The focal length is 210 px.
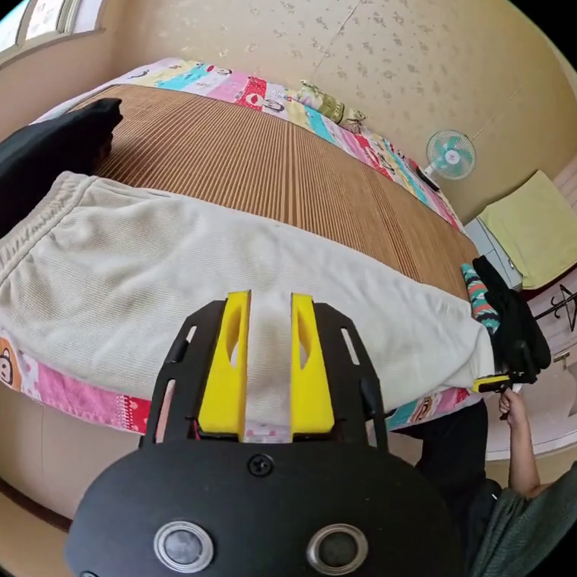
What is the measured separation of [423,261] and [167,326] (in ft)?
2.640

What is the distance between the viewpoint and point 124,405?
0.614 feet

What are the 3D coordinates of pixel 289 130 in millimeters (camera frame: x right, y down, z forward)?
(15, -657, 755)

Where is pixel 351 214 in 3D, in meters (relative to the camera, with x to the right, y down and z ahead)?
(0.189, -0.218, 0.605)

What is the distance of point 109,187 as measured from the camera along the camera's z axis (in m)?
0.238

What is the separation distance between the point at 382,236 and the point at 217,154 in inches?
21.04

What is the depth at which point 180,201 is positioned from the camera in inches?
11.32

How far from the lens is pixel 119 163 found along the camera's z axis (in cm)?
34.3

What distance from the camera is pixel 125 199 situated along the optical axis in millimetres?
251

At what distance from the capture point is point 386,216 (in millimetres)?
729

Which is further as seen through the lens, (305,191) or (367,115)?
(367,115)

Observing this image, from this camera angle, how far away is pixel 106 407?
0.585 feet

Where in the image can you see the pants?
[207, 275]

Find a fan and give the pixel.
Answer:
[451, 153]

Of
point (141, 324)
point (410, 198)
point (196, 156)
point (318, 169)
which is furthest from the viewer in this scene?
point (410, 198)

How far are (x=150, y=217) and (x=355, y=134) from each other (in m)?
1.603

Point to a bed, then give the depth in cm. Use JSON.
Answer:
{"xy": [299, 169], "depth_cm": 60.4}

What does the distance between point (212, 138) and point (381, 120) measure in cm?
160.1

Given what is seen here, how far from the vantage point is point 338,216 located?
568mm
